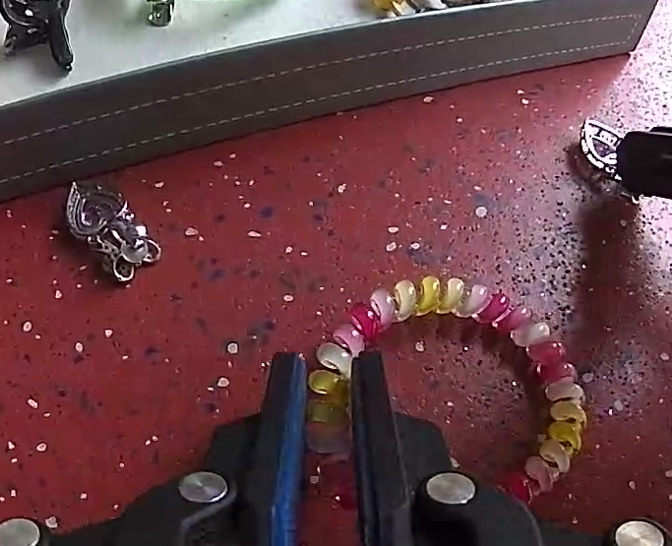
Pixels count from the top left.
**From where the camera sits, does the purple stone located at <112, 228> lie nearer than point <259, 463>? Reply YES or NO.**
NO

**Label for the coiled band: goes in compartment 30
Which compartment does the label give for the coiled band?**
Compartment 30

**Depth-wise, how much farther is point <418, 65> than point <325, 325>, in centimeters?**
roughly 3 cm

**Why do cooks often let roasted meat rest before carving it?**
Resting helps the meat hold on to its juices, so less runs out when it is cut.

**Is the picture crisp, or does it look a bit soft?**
It looks a bit soft and grainy, though the main objects are still easy to make out.

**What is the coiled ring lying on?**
It is lying on a red surface with light and dark speckles.

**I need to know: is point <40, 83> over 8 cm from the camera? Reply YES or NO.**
YES

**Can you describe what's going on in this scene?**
A dark gripper reaches over a speckled red surface toward a ring of pink, yellow and pale coils. Small silver-coloured ornaments lie nearby, and a grey-sided box with more small items in it sits along the top.

